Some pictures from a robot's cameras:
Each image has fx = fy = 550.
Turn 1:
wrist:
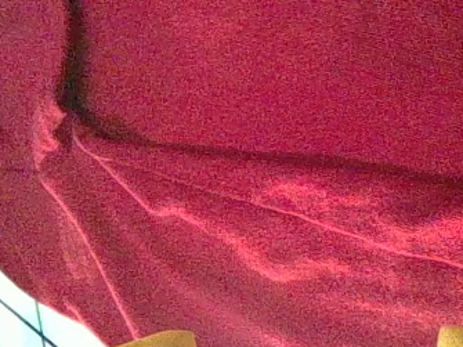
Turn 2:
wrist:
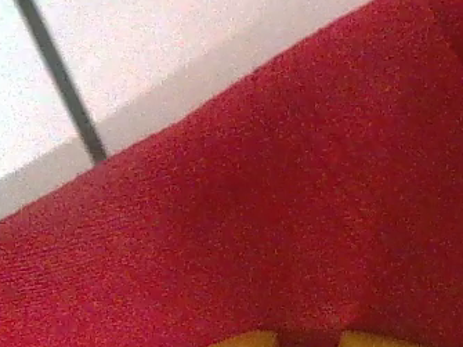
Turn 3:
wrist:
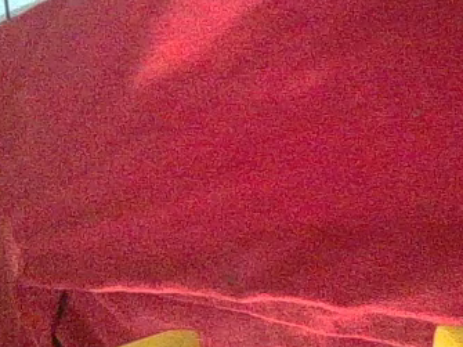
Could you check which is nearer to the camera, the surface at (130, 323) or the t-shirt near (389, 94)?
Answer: The t-shirt near (389, 94).
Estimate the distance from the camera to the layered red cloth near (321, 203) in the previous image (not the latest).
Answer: 8 centimetres from the camera.
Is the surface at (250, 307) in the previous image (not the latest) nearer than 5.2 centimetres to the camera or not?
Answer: nope
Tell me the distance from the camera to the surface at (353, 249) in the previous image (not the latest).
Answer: Somewhere near 8 centimetres.
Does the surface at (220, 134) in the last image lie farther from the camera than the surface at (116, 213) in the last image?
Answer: nope
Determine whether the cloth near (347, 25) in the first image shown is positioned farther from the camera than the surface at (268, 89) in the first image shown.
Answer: nope
